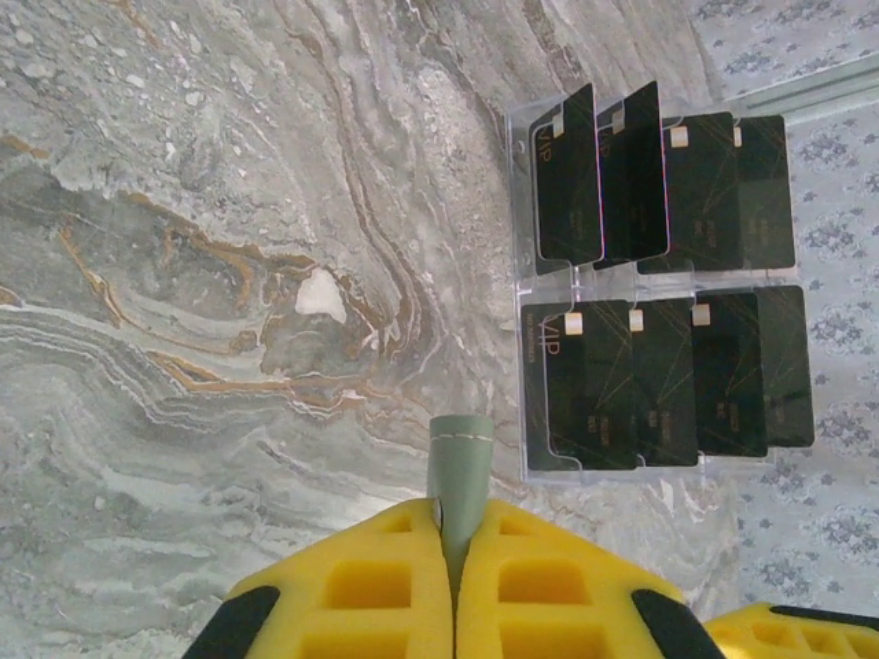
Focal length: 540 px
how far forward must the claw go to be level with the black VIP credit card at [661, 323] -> roughly 0.185 m
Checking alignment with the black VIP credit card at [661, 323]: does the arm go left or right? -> right
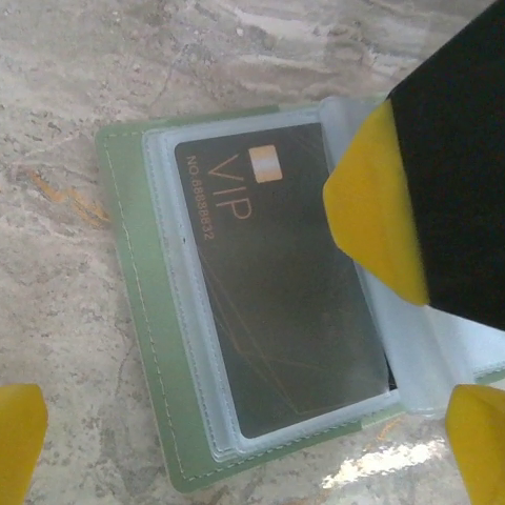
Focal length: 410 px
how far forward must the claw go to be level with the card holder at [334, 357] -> roughly 0.030 m
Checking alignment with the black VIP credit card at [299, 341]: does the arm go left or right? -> right
